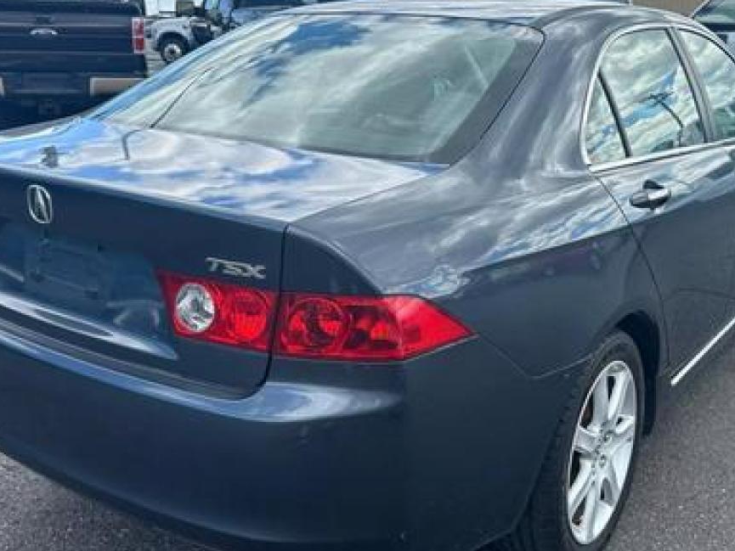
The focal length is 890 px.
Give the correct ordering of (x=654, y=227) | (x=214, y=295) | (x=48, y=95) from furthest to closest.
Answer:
1. (x=48, y=95)
2. (x=654, y=227)
3. (x=214, y=295)

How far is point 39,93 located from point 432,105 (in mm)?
7332

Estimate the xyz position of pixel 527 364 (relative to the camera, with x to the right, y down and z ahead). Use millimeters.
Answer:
(389, 217, 2163)

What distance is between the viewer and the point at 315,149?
2442 mm

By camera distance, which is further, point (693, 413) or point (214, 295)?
point (693, 413)

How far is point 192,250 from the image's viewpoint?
1960 mm

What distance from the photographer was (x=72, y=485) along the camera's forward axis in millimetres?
2242

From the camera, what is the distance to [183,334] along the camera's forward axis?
2.01m

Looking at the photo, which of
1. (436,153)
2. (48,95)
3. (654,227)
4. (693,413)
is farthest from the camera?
(48,95)

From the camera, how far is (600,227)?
2.47 metres

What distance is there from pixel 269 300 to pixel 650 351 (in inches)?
60.5

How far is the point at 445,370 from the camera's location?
1949 mm

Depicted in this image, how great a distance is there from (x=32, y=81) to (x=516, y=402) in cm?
799

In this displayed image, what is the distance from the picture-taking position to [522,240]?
219cm

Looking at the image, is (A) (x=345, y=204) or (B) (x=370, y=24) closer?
(A) (x=345, y=204)

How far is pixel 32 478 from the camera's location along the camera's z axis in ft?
10.4

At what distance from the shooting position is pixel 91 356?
2164mm

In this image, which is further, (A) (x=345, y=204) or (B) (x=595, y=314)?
(B) (x=595, y=314)

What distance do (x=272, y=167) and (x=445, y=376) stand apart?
720 mm

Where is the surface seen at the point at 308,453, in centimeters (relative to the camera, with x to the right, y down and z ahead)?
(-12, 37, 187)

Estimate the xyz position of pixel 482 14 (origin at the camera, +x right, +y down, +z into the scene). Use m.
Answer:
(0.39, -0.89, 3.00)

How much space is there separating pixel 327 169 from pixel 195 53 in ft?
4.81

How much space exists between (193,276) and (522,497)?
1.02 metres
